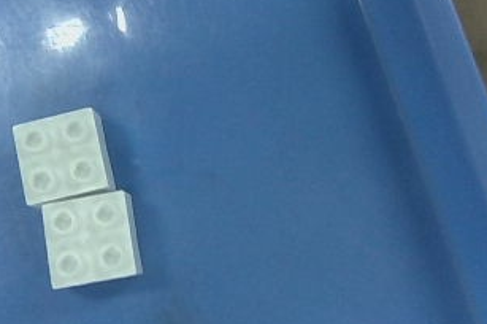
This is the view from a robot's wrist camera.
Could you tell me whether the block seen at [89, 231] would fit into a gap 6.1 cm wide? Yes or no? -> Yes.
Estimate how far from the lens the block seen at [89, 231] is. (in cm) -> 27.3 cm.
